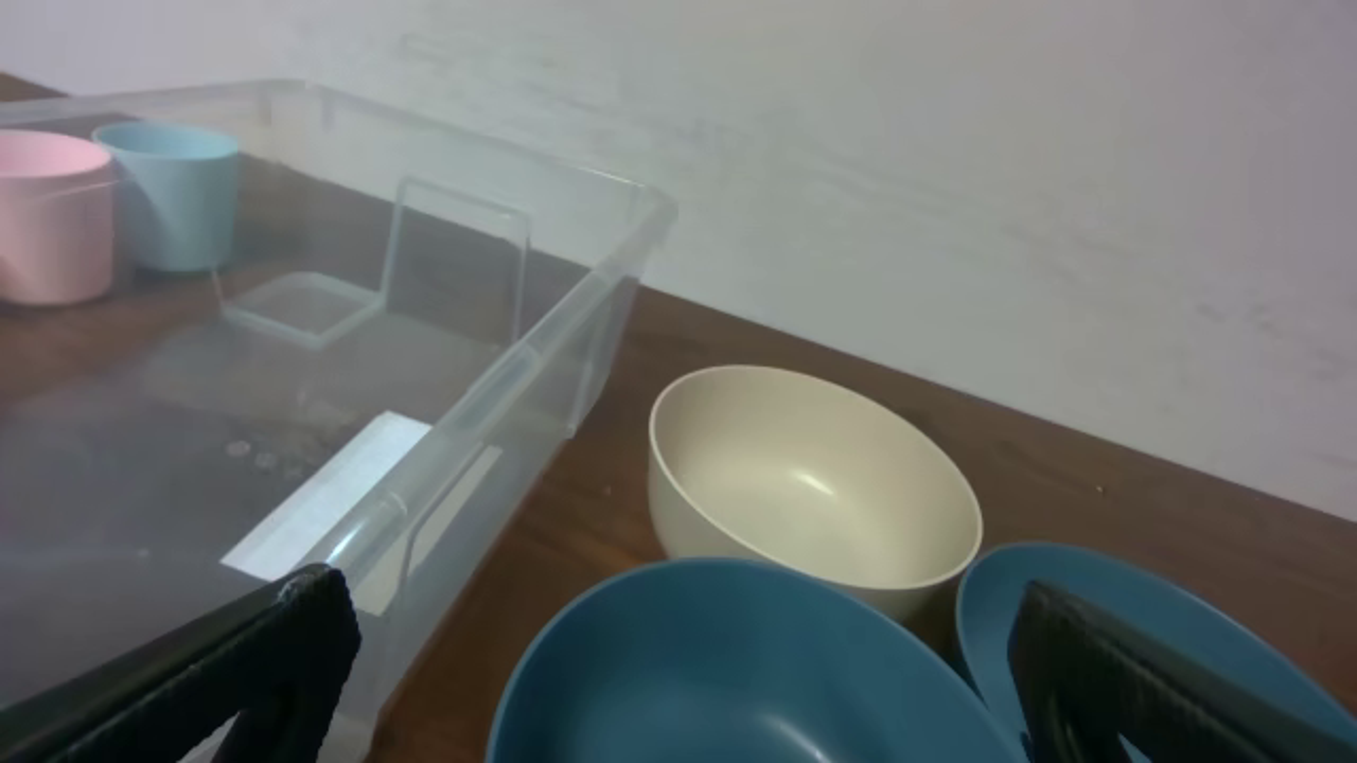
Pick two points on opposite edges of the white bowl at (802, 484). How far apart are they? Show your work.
Physical size ≈ 16.3 cm
Edge pixels: (652, 442), (981, 533)
Size in the image = √((981 − 652)² + (533 − 442)²) = 341 px
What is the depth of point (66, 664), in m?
0.23
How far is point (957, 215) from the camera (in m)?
0.54
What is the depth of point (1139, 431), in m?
0.58
